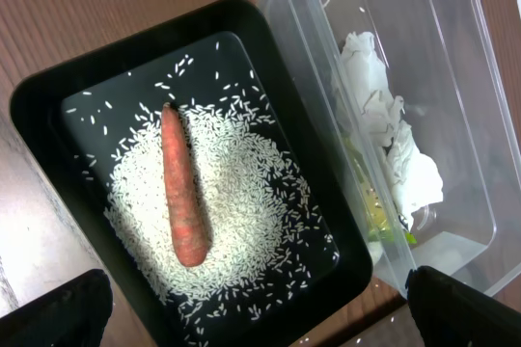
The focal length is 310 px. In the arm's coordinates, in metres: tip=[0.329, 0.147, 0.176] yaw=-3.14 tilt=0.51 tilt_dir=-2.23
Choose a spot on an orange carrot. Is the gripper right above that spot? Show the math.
Orange carrot: at (189, 239)
Spot straight below the gripper: (188, 204)
Gap right in the picture: about 0.001 m
Gap up in the picture: about -0.028 m
Picture right, in the arm's axes = (cos(yaw), sin(yaw)) = (cos(-3.14), sin(-3.14)) = (-1.000, -0.002)
Picture up, in the arm's axes = (-sin(yaw), cos(yaw)) = (0.002, -1.000)
Move = gap right * picture right + gap up * picture up = 0.001 * (-1.000, -0.002) + (-0.028) * (0.002, -1.000) = (-0.001, 0.028) m
Goal = tip + move = (0.329, 0.147) + (-0.001, 0.028) = (0.328, 0.175) m
Length of the move = sqrt((-0.001)^2 + 0.028^2) = 0.028 m
Lined up (within 0.02 m)? 0.028 >= 0.02, so no
